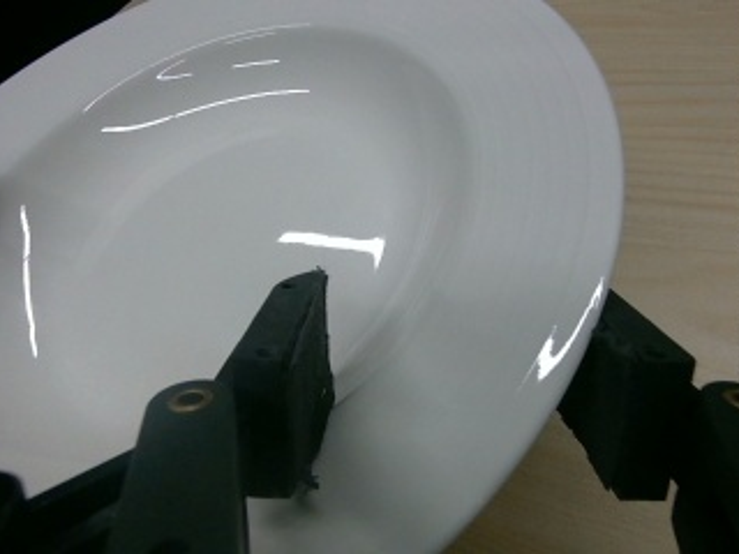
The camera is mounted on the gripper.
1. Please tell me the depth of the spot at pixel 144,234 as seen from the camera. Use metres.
0.169
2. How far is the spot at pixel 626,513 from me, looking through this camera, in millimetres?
136
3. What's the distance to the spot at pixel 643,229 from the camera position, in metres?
0.186
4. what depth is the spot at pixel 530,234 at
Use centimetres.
8.6
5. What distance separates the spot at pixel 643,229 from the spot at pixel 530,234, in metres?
0.126
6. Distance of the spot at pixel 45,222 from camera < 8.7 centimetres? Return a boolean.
False
